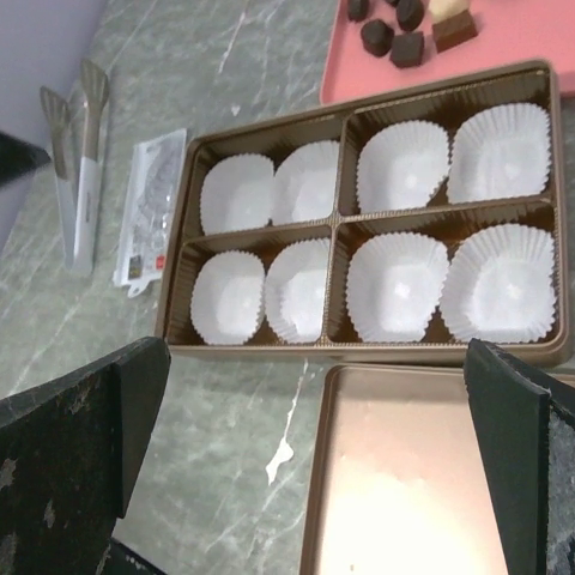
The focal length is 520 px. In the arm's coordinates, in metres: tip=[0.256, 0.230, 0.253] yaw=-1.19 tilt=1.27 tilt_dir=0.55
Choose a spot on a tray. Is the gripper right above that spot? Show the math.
Tray: at (401, 518)
Going straight down, the gripper lands at: (497, 422)
Error right in the picture ≈ -0.072 m
Error up in the picture ≈ -0.061 m
Picture right, in the arm's axes = (cos(yaw), sin(yaw)) = (cos(-1.19), sin(-1.19)) = (0.372, -0.928)
Picture up, in the arm's axes = (-sin(yaw), cos(yaw)) = (0.928, 0.372)
Move = error right × picture right + error up × picture up = -0.072 × (0.372, -0.928) + (-0.061) × (0.928, 0.372) = (-0.083, 0.044) m
New position = tip + move = (0.256, 0.230) + (-0.083, 0.044) = (0.173, 0.274) m
Distance to move = √((-0.083)² + 0.044²) = 0.094 m
Lined up (within 0.02 m)? 0.094 ≥ 0.02, so no
